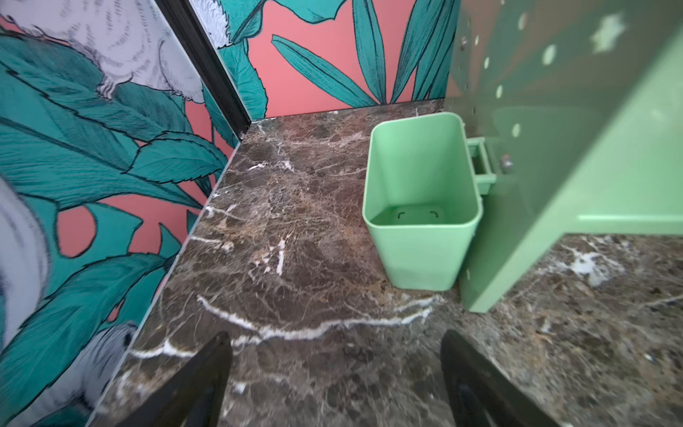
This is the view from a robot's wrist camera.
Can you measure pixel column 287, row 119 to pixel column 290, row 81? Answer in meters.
0.058 m

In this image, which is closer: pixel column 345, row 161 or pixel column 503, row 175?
pixel column 503, row 175

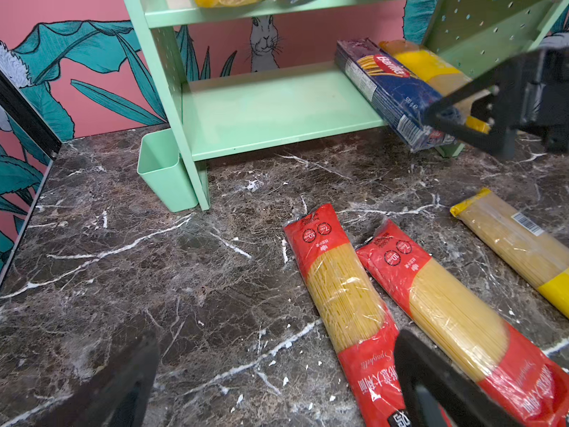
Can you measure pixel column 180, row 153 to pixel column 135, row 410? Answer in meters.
0.282 m

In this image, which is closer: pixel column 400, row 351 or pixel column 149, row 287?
pixel column 400, row 351

